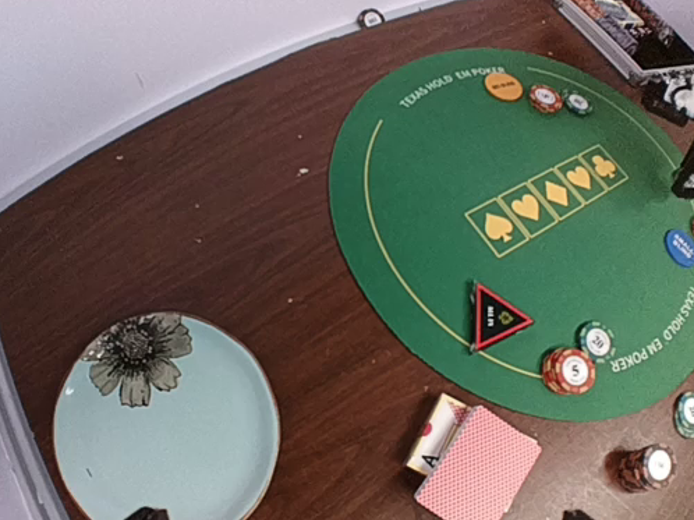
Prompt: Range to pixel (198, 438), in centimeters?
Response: approximately 34.3 centimeters

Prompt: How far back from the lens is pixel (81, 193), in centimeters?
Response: approximately 46.1 centimeters

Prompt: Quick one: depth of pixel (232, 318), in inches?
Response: approximately 15.8 inches

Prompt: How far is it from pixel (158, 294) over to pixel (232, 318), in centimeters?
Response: approximately 7.7 centimeters

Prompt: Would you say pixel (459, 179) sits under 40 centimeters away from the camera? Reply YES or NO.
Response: NO

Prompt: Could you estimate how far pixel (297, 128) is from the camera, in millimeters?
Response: approximately 501 millimeters

